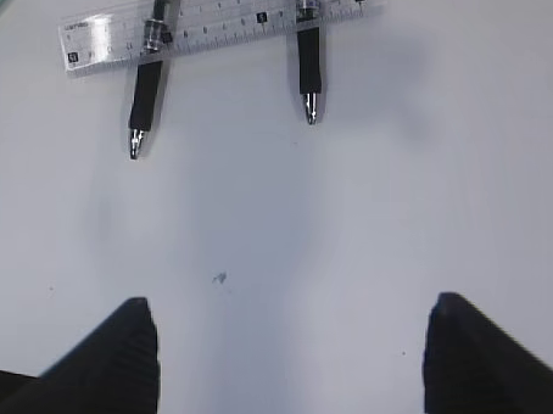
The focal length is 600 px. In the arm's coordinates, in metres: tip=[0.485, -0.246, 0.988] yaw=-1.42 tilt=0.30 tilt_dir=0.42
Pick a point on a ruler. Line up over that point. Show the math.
Ruler: pixel (104, 39)
Going straight down, the gripper lands at: (310, 184)
Gap right in the picture ≈ -0.107 m
Gap up in the picture ≈ 0.075 m
Picture right, in the arm's axes = (cos(yaw), sin(yaw)) = (cos(-1.42), sin(-1.42)) = (0.150, -0.989)
Picture up, in the arm's axes = (-sin(yaw), cos(yaw)) = (0.989, 0.150)
Move = gap right × picture right + gap up × picture up = -0.107 × (0.150, -0.989) + 0.075 × (0.989, 0.150) = (0.058, 0.117) m
Goal = tip + move = (0.485, -0.246) + (0.058, 0.117) = (0.543, -0.129) m
Length of the move = √(0.058² + 0.117²) = 0.131 m
Lined up already (within 0.02 m)? 0.131 ≥ 0.02, so no
